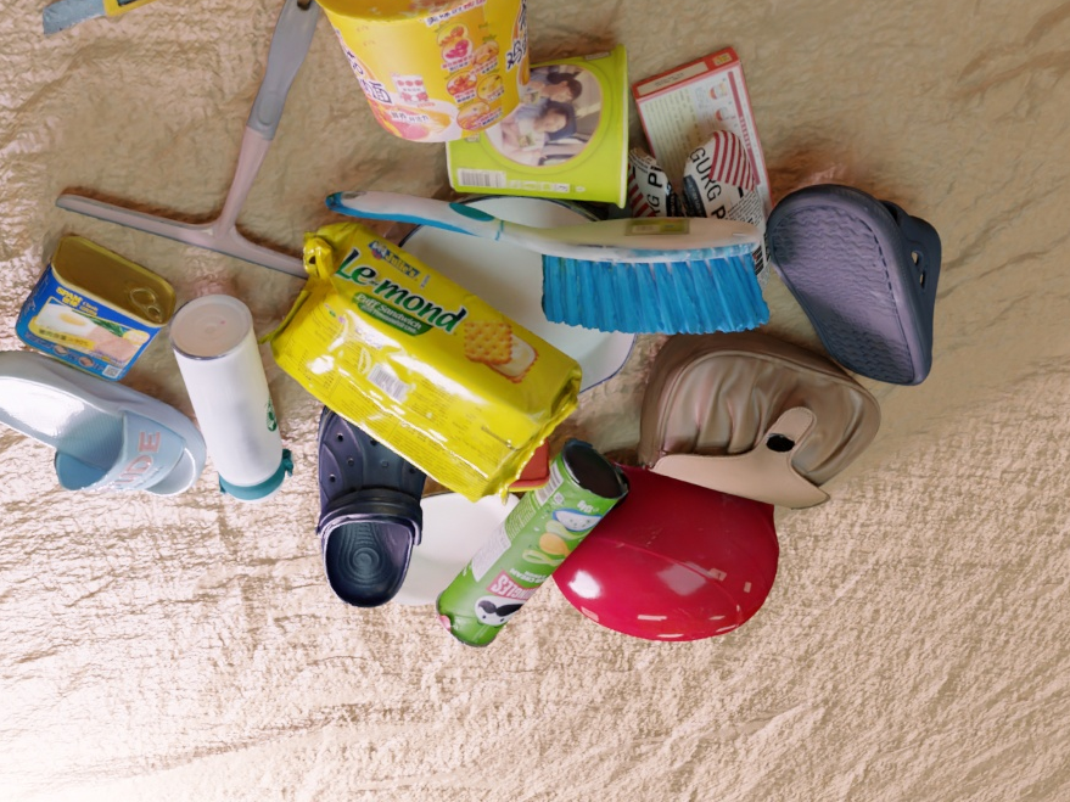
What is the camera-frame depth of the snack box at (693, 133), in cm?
84.2
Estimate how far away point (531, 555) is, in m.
1.018
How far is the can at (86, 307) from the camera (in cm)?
89.4
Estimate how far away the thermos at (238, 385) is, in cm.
95.4
